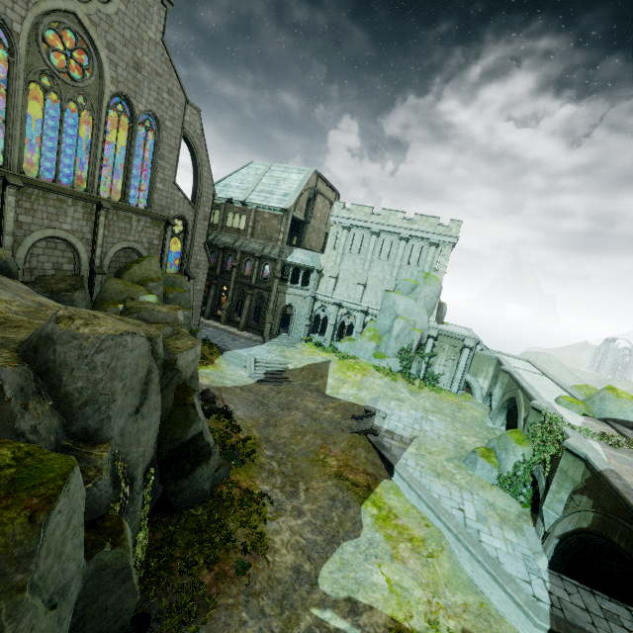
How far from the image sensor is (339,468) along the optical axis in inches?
698

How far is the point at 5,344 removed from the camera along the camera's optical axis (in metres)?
8.59

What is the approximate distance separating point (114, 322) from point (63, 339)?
50.7 inches

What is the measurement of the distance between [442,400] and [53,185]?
32744 mm

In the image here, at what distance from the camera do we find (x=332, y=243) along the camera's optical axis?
36875mm

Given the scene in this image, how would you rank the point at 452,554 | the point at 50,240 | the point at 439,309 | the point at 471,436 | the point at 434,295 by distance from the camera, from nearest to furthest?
the point at 452,554 → the point at 50,240 → the point at 471,436 → the point at 434,295 → the point at 439,309

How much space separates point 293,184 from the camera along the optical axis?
3750 cm

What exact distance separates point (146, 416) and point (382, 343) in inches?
1060

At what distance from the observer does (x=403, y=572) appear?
492 inches

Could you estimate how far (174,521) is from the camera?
12.3 meters

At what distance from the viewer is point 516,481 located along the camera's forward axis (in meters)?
16.7

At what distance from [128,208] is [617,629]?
107 feet

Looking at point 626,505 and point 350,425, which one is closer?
point 626,505

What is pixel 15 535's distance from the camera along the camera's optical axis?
14.5 ft

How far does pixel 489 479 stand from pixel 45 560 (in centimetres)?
1964

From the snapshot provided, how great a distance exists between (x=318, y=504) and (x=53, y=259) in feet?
70.0

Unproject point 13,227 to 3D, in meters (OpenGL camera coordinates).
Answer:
(-16.45, 4.80, -17.17)

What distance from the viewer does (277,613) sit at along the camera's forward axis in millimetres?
10297

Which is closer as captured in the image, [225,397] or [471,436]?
[225,397]

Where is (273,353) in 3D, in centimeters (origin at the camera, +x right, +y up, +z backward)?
(-438, -378, -3225)

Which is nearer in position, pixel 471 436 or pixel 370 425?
pixel 370 425

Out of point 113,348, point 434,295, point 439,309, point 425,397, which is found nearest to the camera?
point 113,348

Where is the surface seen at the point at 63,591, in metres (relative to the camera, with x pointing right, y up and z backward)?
(-4.31, -4.70, -5.40)
